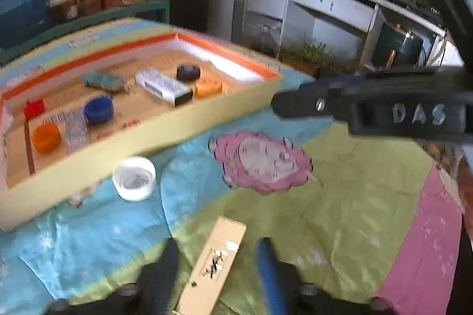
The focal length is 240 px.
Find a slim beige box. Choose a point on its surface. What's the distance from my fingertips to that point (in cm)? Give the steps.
Where the fingertips would meet: pixel (218, 244), depth ≈ 13.1 cm
Slim beige box: pixel (211, 280), depth ≈ 11.1 cm
Ahead = object depth − fingertip depth = 11.1 − 13.1 = -2.0 cm
Right of the fingertips ≈ -0.4 cm
Down from the fingertips ≈ 1.4 cm
Total distance = √(ahead² + right² + down²) = √((-2.0)² + (-0.4)² + 1.4²) = 2.5 cm
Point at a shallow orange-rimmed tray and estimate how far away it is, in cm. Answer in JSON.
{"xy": [139, 137], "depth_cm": 16.5}
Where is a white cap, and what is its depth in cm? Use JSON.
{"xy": [134, 179], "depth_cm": 16.1}
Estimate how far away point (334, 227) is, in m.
0.15
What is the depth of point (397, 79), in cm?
6.9
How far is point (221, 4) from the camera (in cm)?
186.4
